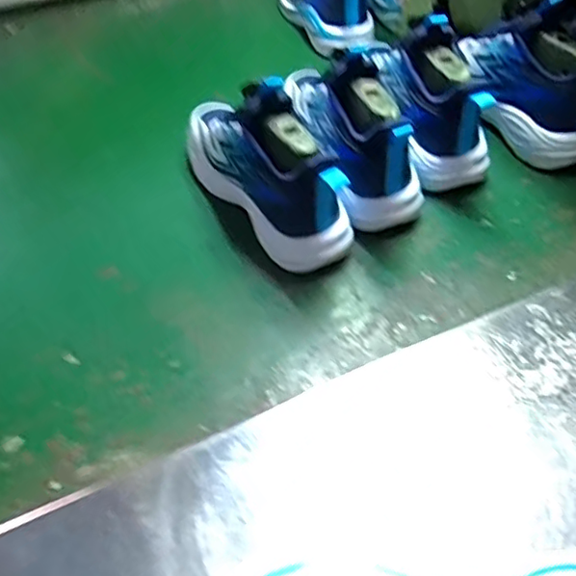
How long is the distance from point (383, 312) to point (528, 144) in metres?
0.255

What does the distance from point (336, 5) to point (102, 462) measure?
58.8 centimetres

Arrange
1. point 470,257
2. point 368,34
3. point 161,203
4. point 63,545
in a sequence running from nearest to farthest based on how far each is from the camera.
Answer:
point 63,545
point 470,257
point 161,203
point 368,34

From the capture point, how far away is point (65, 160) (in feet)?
2.070

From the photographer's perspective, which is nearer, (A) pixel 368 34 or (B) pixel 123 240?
(B) pixel 123 240

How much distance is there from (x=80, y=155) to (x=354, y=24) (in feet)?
1.190

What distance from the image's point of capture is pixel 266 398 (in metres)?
0.441

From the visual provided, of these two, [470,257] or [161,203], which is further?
[161,203]

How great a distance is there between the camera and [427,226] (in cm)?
55.8

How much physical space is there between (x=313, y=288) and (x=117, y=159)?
0.276 metres

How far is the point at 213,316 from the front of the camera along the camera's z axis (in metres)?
0.495

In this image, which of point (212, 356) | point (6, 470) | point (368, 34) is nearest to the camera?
point (6, 470)

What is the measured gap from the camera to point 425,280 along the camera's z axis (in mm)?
514

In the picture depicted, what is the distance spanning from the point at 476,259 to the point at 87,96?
49.3 cm

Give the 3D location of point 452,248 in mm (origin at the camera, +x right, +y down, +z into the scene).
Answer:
(147, -35, 534)

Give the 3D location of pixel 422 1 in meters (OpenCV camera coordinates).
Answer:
(0.152, -0.324, 0.676)

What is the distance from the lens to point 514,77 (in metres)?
0.586

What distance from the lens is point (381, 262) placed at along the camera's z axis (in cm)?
53.2

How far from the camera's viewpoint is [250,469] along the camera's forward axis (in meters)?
0.375

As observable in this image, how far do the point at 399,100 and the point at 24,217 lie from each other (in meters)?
0.380

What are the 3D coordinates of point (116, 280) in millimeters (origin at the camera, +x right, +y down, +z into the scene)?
(-151, -6, 524)

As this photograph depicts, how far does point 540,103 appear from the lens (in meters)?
0.569
